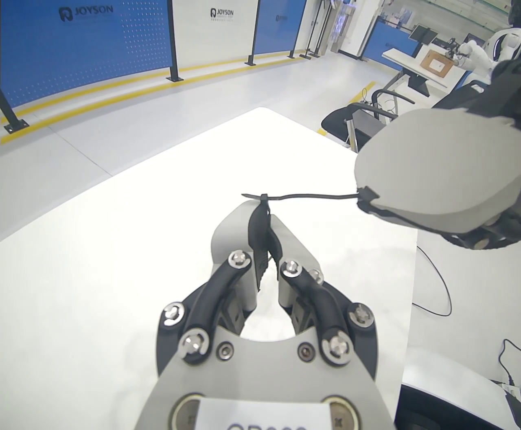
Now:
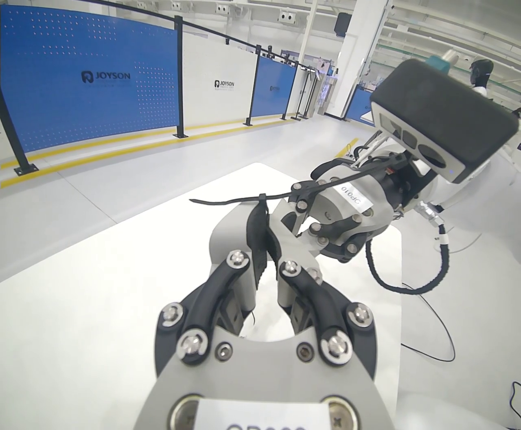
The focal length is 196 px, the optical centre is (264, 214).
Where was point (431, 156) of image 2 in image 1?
moved
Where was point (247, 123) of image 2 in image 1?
[250, 63]
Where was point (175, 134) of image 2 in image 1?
[168, 77]
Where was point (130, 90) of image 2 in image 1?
[113, 25]
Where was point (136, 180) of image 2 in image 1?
[131, 133]
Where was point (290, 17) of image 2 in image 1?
out of view
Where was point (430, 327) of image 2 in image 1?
[431, 283]
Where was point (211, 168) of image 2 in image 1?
[212, 117]
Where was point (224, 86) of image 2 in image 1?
[221, 15]
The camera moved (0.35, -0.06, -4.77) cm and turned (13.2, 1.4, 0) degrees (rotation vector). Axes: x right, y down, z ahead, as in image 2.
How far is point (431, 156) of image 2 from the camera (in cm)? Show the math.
Same point in image 1: it moved, so can't triangulate
Estimated depth ≈ 10.6 cm
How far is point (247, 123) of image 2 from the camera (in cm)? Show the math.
Same point in image 1: (250, 63)
Lens distortion: too large to triangulate
Estimated depth ≈ 331.3 cm
